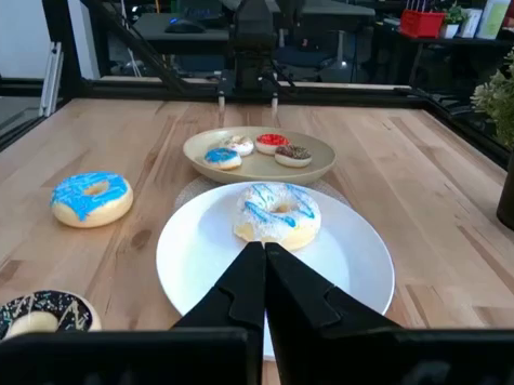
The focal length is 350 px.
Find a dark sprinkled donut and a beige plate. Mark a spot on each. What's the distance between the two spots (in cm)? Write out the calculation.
Dark sprinkled donut: pixel (60, 303), depth: about 24.0 cm
Beige plate: pixel (262, 166), depth: about 46.9 cm
Difference across the image: about 19.4 cm
Depth difference = 46.9 - 24.0 = 22.9 cm
Distance = sqrt(difference across the image^2 + depth difference^2) = sqrt(19.4^2 + 22.9^2) = 30.0 cm
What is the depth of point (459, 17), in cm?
221.5
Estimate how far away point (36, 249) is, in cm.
33.0
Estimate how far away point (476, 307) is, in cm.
28.2
